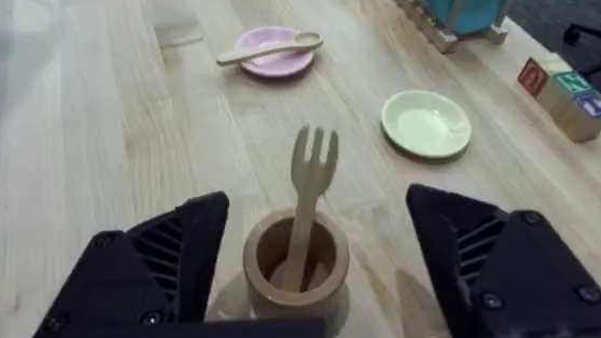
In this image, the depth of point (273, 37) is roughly 41 cm.
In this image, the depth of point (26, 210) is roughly 29 cm.
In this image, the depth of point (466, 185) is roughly 32 cm.
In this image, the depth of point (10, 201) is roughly 29 cm.
